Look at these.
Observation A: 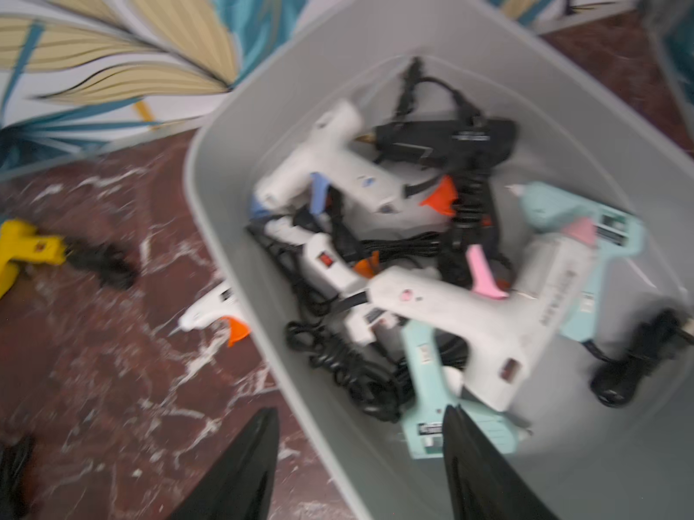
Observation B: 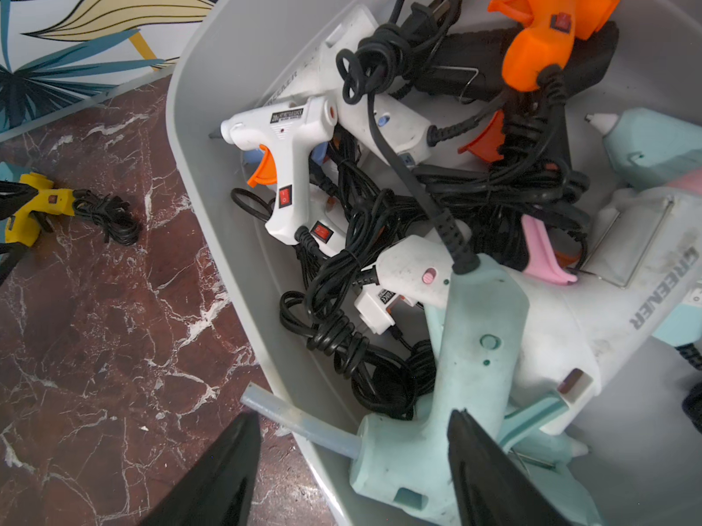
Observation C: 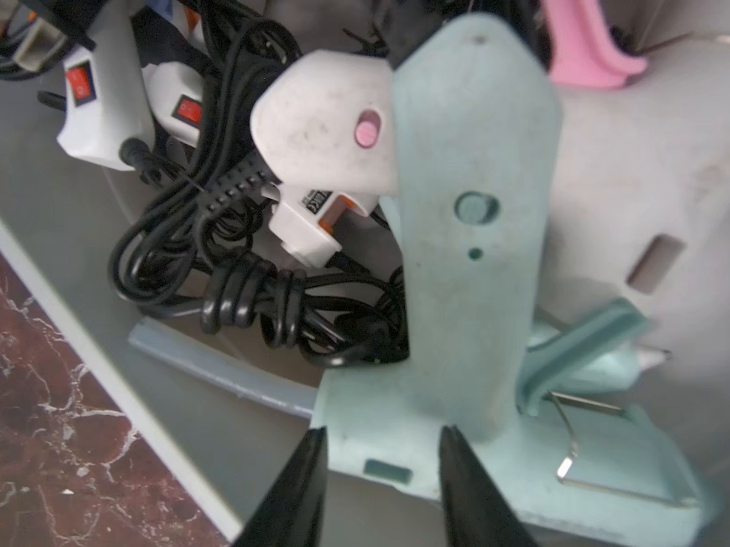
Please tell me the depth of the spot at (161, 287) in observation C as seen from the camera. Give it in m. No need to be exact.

0.12 m.

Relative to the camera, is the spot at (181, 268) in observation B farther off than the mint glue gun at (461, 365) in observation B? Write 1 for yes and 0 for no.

1

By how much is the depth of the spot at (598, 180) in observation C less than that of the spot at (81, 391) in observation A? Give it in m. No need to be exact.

0.30 m.

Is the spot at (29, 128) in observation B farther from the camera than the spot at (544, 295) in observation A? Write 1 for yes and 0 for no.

1

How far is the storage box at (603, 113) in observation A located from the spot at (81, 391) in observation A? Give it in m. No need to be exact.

0.62 m.

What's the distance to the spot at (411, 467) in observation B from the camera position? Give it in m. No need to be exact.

0.16 m.

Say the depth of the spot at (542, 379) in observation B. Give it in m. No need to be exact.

0.17 m.

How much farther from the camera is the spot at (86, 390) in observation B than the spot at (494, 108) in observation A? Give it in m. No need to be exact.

0.06 m.

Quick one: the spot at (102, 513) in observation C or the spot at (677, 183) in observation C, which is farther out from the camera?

The spot at (102, 513) in observation C.

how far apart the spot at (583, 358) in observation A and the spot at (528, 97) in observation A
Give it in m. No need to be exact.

0.24 m.

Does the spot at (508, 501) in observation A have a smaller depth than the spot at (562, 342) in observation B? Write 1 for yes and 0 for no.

1

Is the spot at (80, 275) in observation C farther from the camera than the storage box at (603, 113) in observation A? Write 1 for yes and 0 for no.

0

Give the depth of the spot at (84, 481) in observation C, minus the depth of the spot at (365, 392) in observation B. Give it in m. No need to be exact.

0.06 m.

